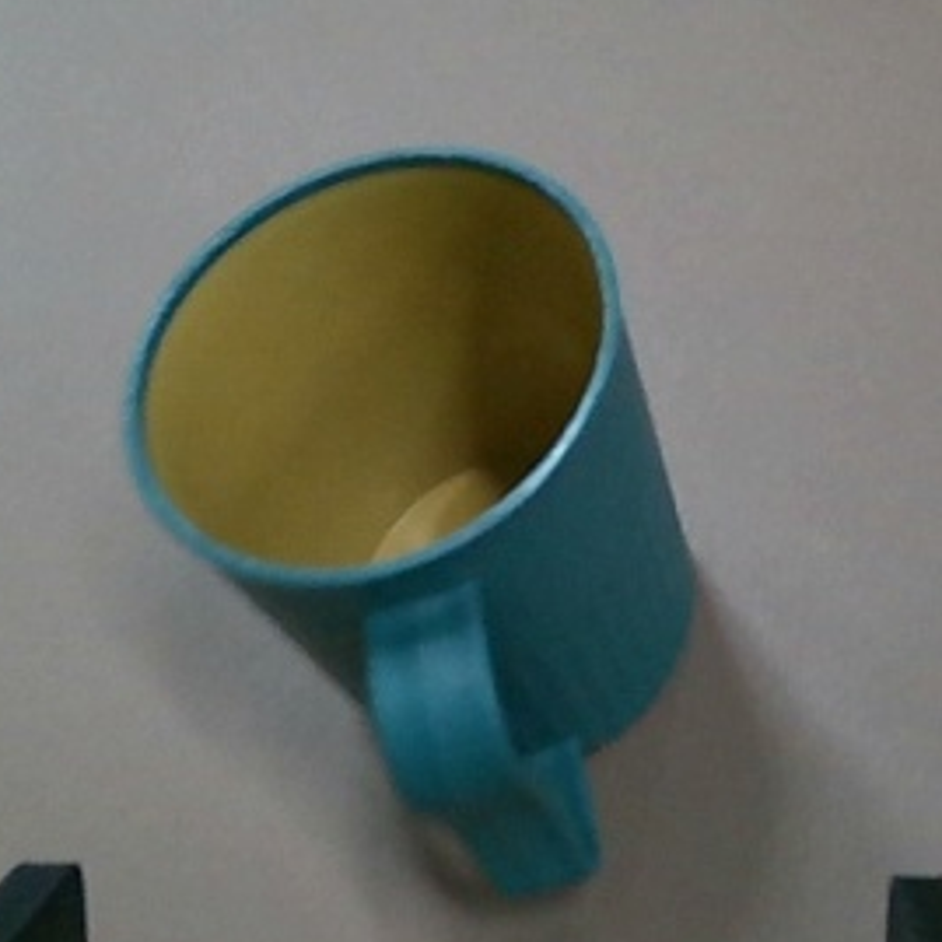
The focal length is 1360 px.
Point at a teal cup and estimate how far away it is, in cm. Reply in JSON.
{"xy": [390, 411], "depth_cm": 27.9}
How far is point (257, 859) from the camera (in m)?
0.272
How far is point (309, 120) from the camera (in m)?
0.392
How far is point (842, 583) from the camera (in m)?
0.277
